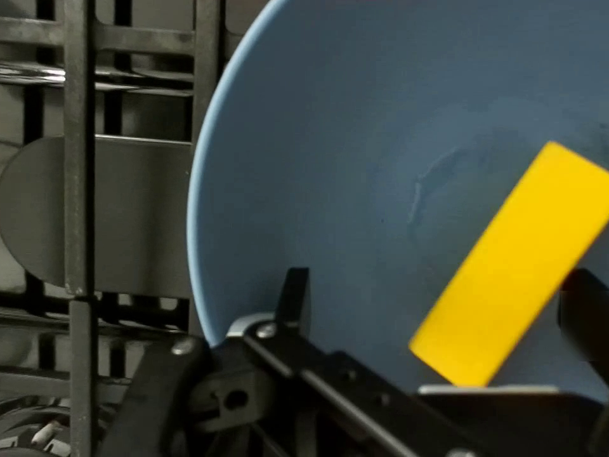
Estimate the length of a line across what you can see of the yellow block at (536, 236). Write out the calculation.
Real size: about 8.8 cm
Endpoints: (437, 370), (591, 163)
Size in pixels = sqrt((591 - 437)^2 + (370 - 163)^2) = 258 px
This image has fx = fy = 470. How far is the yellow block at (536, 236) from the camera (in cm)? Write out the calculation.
Depth = focal length * real size / size in pixels = 470 * 8.8 / 258 = 16.0 cm
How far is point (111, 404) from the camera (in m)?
0.210
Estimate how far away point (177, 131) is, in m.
0.229
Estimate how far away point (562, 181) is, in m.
0.155
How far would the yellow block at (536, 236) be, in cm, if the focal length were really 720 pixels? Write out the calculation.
Depth = focal length * real size / size in pixels = 720 * 8.8 / 258 = 24.6 cm
